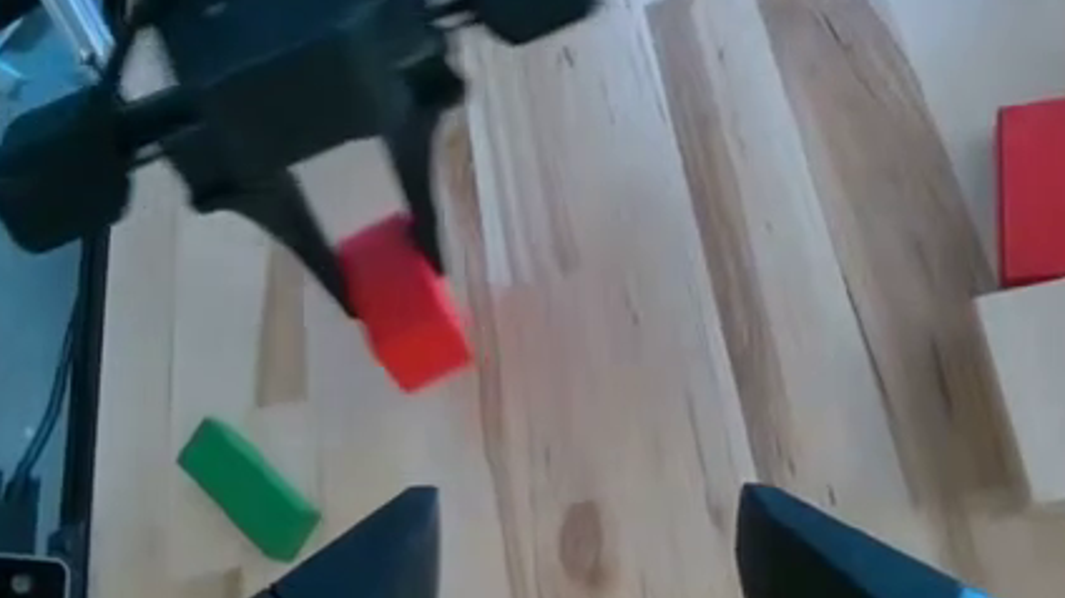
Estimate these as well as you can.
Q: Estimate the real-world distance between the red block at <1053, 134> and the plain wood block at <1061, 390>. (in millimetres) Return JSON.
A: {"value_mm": 91}
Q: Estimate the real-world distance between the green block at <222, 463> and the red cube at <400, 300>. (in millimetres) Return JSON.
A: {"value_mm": 132}
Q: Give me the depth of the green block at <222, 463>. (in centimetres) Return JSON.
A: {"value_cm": 35.6}
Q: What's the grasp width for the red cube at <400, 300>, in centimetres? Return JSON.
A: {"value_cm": 3.2}
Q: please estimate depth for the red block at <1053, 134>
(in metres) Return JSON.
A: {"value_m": 0.257}
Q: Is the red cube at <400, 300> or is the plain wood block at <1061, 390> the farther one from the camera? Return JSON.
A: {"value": "red cube"}
